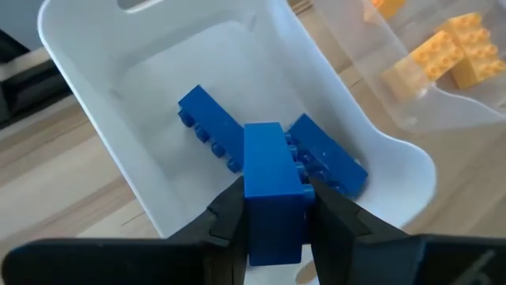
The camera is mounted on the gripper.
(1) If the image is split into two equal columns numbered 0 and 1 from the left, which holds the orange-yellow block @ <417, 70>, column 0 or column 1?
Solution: column 1
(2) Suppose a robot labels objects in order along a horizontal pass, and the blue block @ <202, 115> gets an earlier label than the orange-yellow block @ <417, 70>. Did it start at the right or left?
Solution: left
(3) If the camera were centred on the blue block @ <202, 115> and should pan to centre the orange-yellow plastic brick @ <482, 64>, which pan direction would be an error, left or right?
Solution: left
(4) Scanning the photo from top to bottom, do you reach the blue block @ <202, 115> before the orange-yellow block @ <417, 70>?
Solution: no
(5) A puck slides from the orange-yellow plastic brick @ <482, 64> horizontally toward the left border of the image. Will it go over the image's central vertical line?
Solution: yes
